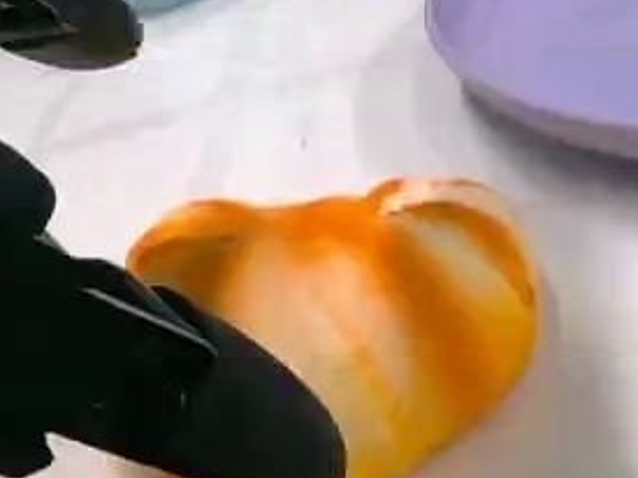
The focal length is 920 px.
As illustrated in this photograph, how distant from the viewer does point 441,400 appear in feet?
0.62

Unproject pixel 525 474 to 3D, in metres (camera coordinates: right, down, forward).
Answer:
(0.040, 0.046, 0.193)

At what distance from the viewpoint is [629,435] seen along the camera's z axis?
19.2cm

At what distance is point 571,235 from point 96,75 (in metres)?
0.26

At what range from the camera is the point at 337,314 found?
0.606 ft

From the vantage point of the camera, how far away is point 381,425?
183mm

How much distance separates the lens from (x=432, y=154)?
11.19 inches

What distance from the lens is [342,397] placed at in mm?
181

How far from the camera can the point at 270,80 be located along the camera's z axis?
0.36 metres

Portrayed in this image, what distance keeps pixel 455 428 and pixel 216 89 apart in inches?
8.21

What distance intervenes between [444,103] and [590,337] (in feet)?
0.37

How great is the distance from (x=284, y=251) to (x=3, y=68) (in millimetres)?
332

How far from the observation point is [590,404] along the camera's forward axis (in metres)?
0.20

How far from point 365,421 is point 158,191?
16.1 centimetres

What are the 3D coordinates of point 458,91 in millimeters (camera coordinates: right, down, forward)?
(45, -49, 306)

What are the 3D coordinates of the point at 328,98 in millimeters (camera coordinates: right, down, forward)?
(3, -51, 330)

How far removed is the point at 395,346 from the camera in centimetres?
18.5
